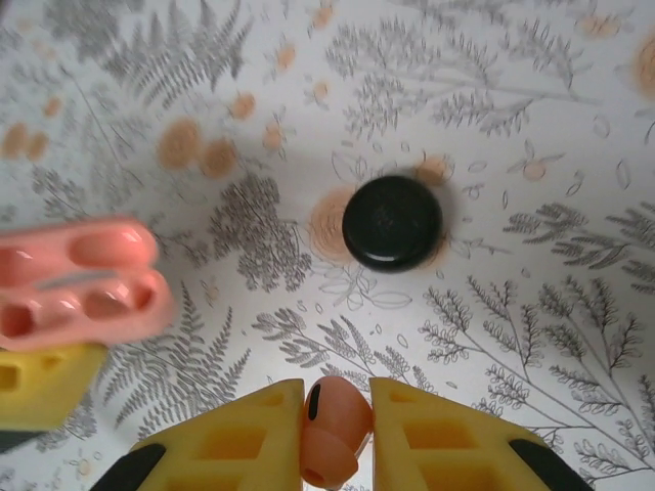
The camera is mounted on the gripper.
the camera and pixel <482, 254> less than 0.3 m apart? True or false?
true
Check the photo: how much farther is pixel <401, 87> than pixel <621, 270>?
approx. 0.060 m
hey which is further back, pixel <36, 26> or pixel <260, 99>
pixel <36, 26>
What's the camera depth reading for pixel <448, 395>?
approx. 0.180 m
